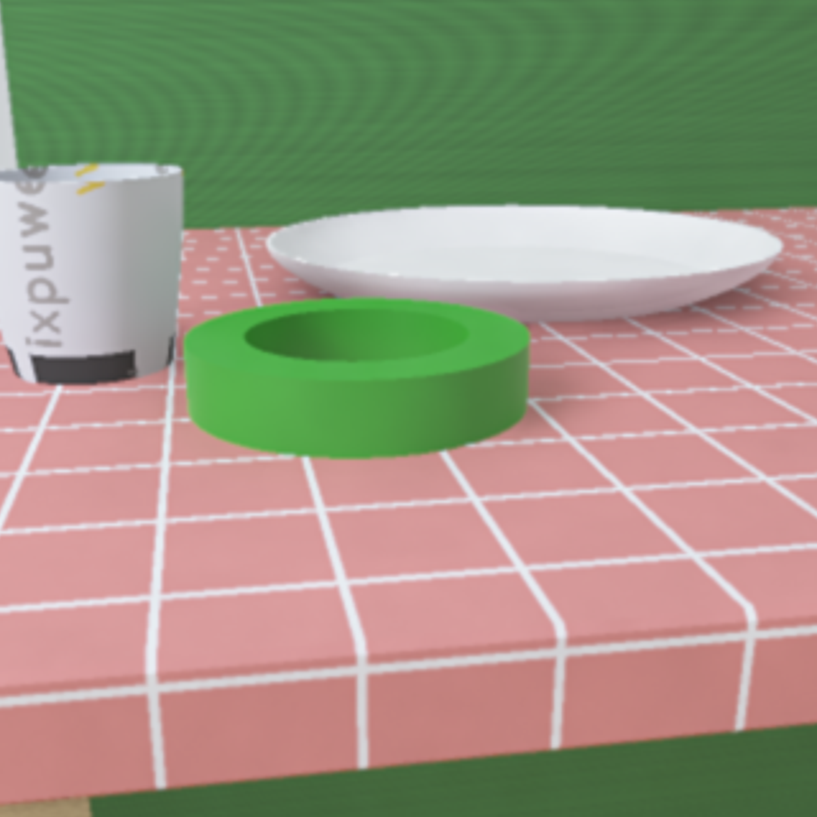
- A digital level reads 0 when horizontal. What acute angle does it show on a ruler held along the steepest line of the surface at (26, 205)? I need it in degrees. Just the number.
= 87
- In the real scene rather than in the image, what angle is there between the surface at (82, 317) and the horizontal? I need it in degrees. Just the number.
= 82
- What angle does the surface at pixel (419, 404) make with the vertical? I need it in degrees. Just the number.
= 0
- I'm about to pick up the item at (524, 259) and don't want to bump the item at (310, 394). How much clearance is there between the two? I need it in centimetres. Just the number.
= 3.9
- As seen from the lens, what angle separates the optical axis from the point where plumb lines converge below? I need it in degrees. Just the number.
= 72
